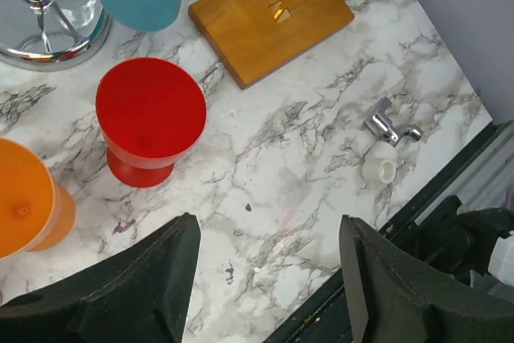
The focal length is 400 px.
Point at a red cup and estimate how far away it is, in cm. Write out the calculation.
Position in the image: (151, 104)
Opposite edges: (102, 131), (206, 107)
Size in pixels = √((206 − 102)² + (131 − 107)²) = 107 px
Physical size ≈ 8.2 cm
Depth = focal length × physical size ÷ size in pixels = 400 × 8.2 ÷ 107 = 30.7 cm
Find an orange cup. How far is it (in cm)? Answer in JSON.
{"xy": [14, 208], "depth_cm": 35.5}
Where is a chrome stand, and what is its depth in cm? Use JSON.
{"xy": [43, 21], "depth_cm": 42.5}
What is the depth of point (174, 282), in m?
0.118
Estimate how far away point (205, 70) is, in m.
0.504
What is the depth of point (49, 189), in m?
0.310
